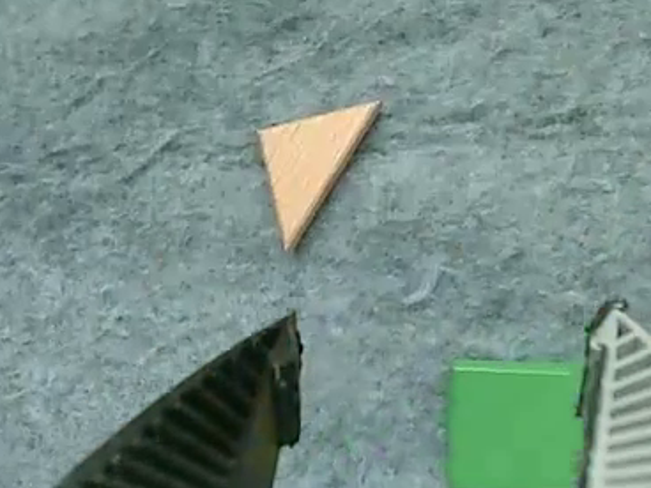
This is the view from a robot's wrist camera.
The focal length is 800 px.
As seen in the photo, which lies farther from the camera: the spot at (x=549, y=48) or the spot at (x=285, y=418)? spot at (x=549, y=48)
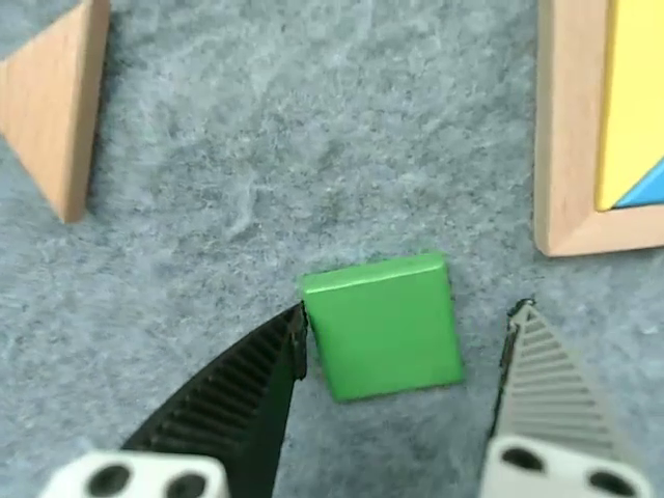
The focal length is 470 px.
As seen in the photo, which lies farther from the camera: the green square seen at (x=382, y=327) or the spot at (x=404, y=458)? spot at (x=404, y=458)
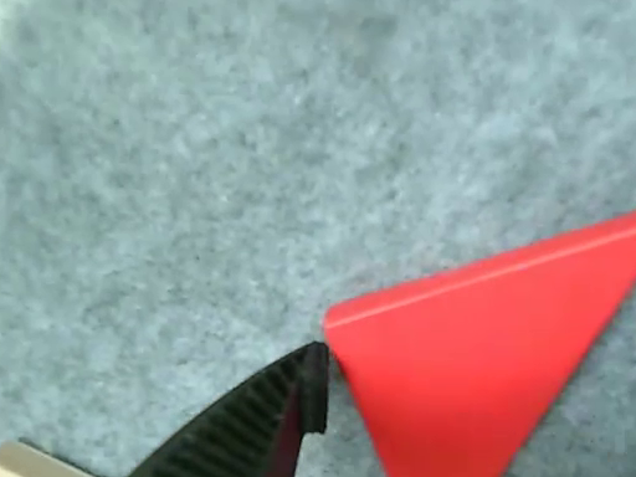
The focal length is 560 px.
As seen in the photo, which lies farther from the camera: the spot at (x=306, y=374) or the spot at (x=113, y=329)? spot at (x=113, y=329)
